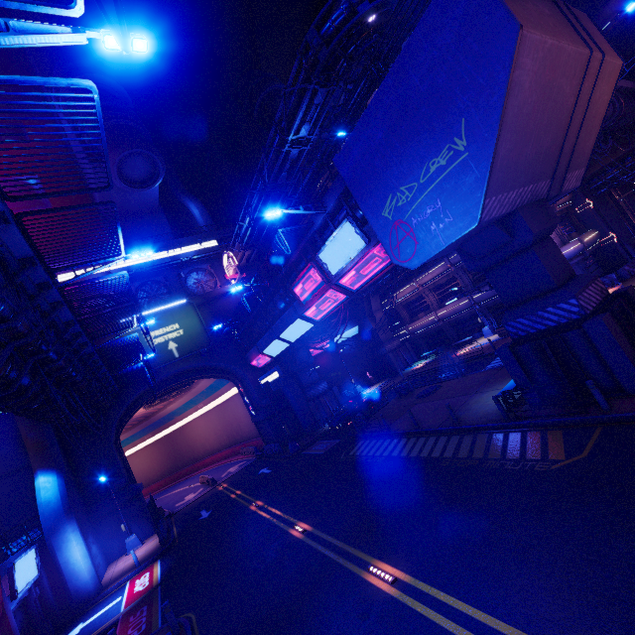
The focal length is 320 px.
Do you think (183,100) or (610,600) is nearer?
(610,600)

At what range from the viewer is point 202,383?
41.3 m

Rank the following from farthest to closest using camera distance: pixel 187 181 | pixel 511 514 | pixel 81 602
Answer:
pixel 187 181, pixel 81 602, pixel 511 514

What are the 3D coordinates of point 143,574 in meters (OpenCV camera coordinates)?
(-10.36, 15.32, 18.89)

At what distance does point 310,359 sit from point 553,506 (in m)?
28.4

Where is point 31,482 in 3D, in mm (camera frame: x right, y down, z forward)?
(-21905, 12642, 24297)

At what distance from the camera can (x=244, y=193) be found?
5031cm

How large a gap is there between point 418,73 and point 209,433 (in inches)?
2006

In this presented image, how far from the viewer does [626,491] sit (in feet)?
24.5

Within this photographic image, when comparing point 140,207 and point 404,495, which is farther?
point 140,207

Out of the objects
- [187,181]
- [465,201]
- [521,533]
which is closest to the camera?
[521,533]

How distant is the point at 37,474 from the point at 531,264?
103 ft

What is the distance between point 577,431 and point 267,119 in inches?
2163

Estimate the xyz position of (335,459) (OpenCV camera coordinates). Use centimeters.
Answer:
(120, 934, 2083)

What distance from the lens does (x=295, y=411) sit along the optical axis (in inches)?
1294

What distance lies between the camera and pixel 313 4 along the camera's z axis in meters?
62.3

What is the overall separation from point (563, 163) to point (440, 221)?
6861mm

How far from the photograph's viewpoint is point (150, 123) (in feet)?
191

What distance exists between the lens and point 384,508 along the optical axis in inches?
480

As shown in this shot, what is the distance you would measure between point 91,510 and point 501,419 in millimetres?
30246

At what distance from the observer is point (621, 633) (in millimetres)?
5074

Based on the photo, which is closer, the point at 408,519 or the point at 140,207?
the point at 408,519

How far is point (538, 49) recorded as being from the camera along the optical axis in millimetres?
8898
